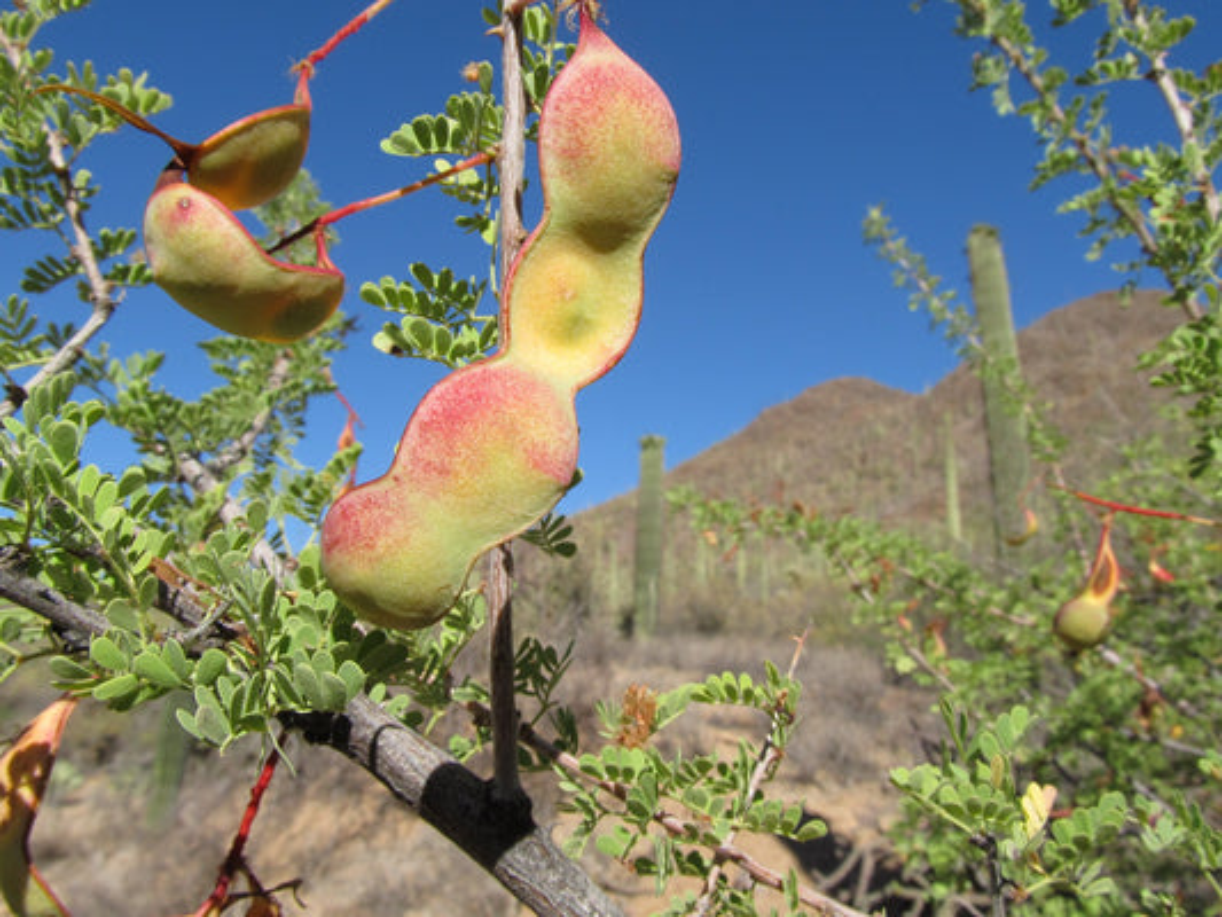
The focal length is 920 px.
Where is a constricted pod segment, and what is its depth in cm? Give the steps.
Location: (537, 367)
Opposite edges: (386, 624), (652, 83)
Size in pixels = √((652 - 386)² + (624 - 83)²) = 603 px
Physical size ≈ 7.8 cm
Distance = focal length × physical size / size in pixels = 920 × 7.8 / 603 = 11.9 cm
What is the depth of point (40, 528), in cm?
13.6
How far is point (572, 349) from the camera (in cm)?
12.4
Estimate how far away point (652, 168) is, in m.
0.127
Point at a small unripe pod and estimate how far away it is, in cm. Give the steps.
Location: (232, 269)
Opposite edges: (145, 214), (319, 324)
Size in pixels = √((319 - 145)² + (324 - 214)²) = 206 px
Physical size ≈ 2.9 cm
Distance = focal length × physical size / size in pixels = 920 × 2.9 / 206 = 13.0 cm
